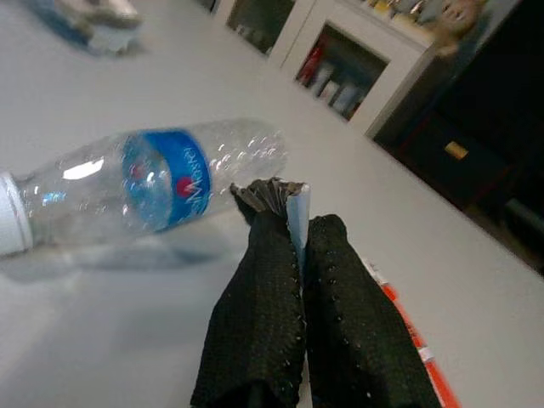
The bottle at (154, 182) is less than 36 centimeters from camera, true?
yep
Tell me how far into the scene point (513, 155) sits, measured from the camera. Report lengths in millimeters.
812 millimeters
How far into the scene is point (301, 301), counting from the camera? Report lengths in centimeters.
6.4 centimeters
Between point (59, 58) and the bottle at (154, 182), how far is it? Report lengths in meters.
0.206 meters
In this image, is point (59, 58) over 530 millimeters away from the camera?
nope
